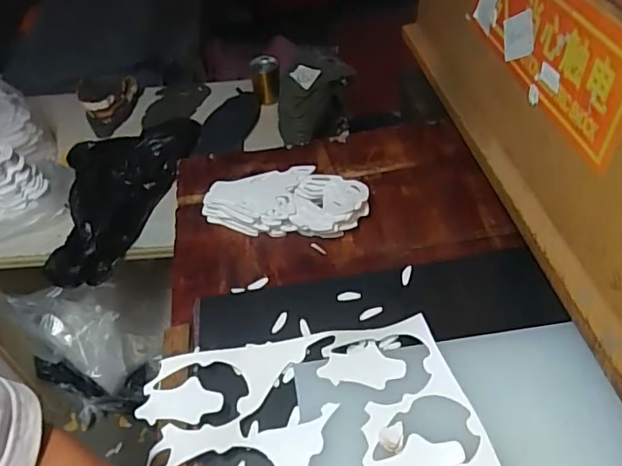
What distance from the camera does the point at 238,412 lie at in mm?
586

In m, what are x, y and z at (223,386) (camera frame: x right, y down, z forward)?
(-0.102, 0.179, 0.613)

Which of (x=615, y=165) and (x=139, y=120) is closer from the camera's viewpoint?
(x=615, y=165)

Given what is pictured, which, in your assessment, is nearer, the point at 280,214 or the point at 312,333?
the point at 312,333

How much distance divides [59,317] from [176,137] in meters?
0.563

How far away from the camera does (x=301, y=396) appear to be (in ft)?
1.900

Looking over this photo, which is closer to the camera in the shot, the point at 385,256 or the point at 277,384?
the point at 277,384

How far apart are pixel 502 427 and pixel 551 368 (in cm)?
8.4

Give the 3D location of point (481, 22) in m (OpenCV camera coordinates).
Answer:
(0.232, -0.287, 0.714)

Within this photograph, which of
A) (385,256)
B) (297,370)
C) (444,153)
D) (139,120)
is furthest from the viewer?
(139,120)

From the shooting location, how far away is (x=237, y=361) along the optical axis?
0.633m

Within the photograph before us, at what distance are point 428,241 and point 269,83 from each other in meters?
0.662

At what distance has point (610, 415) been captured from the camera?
0.526 m

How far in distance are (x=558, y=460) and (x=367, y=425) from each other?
0.624ft

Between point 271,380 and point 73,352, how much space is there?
857 millimetres

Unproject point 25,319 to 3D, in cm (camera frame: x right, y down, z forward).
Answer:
(-68.6, 20.8, 126.1)

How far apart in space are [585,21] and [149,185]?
2.683ft

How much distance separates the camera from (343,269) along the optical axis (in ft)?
2.392

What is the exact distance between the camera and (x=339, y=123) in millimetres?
1213

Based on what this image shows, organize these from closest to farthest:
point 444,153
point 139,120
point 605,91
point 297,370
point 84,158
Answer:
point 605,91
point 297,370
point 444,153
point 84,158
point 139,120

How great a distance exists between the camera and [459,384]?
580mm

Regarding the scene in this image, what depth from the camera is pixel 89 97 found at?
124.0 centimetres

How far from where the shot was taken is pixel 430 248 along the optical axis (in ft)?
2.405
